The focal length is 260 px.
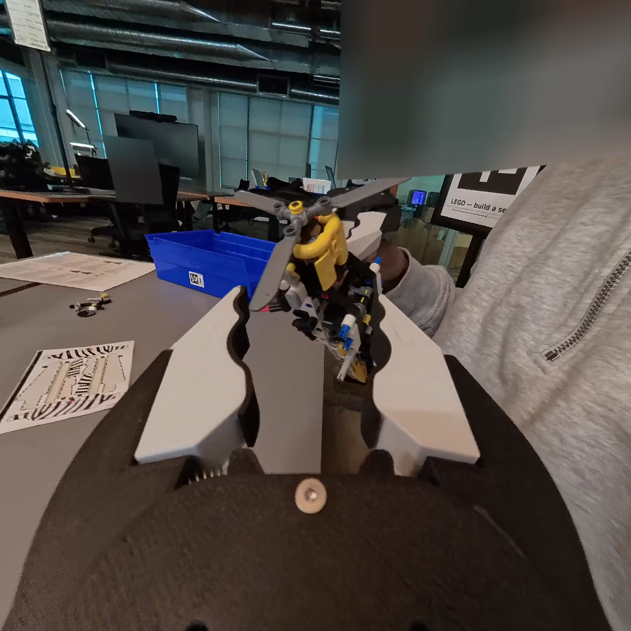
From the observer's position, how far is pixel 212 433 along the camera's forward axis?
0.212ft

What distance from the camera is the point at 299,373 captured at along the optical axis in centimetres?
37.6

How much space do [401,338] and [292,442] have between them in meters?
0.219

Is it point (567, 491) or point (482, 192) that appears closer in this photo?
point (567, 491)

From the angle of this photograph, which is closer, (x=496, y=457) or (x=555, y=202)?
(x=496, y=457)

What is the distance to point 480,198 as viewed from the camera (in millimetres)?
598

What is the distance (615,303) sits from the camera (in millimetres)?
167

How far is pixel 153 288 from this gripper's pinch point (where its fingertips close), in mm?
569

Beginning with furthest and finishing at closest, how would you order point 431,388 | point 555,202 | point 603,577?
point 555,202, point 603,577, point 431,388

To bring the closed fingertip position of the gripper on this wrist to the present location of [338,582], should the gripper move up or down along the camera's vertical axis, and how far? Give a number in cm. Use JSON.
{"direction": "down", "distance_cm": 5.5}

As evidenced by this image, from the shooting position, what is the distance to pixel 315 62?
4197 millimetres

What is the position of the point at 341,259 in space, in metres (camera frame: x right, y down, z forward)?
(0.017, -0.036, 0.172)

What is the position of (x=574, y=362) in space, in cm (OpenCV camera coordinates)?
(17.1, 3.1, 17.4)

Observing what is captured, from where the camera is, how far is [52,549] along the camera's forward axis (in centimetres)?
4.6

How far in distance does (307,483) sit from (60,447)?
0.999ft

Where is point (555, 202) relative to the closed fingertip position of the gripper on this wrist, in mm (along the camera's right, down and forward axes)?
(218, -88, 88)

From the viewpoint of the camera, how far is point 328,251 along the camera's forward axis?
0.484 feet

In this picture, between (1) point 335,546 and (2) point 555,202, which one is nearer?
(1) point 335,546

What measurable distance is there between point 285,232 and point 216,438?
0.108 meters

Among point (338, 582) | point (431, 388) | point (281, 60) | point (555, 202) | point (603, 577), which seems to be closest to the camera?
point (338, 582)

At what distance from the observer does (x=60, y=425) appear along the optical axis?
256mm

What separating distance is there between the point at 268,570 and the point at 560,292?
25.6 centimetres

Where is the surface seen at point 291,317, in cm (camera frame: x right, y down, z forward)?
(-4.9, 0.4, 54.0)

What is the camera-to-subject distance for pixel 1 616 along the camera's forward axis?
14.6 cm

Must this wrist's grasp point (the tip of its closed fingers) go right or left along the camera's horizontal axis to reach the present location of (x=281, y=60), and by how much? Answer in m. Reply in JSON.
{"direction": "left", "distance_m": 0.546}

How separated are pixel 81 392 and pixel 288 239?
318 mm

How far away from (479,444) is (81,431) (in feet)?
1.097
